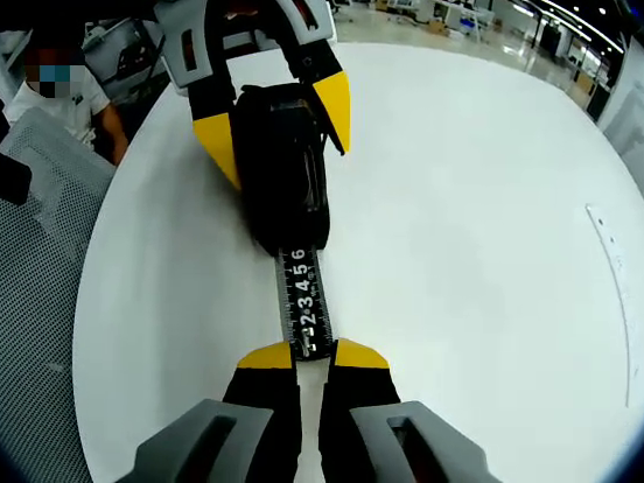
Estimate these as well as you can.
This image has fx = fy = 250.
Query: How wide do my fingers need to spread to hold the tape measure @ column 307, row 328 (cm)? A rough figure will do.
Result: Looks like 2 cm.
